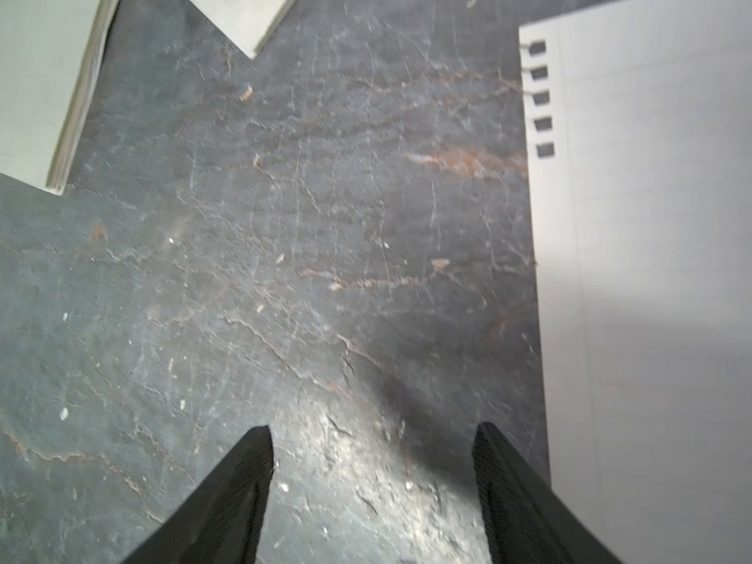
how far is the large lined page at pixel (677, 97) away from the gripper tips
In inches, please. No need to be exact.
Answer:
approximately 6 inches
